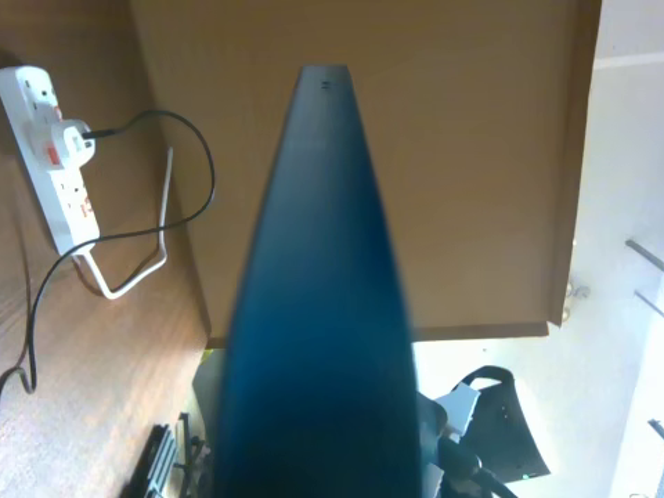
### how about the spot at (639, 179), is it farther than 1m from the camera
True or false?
true

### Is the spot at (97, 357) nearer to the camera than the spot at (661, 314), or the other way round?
Between the spot at (661, 314) and the spot at (97, 357), the one that comes first in depth is the spot at (97, 357).

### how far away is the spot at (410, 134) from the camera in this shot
The spot at (410, 134) has a depth from the camera of 0.8m.

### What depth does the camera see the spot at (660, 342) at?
Relative to the camera, the spot at (660, 342) sits at a depth of 2.7m.

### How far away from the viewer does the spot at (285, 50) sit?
The distance from the camera to the spot at (285, 50) is 0.8m.

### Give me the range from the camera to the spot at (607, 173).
The image puts the spot at (607, 173) at a depth of 2.4m.

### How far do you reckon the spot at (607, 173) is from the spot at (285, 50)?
The actual distance between the spot at (607, 173) and the spot at (285, 50) is close to 2.3m.

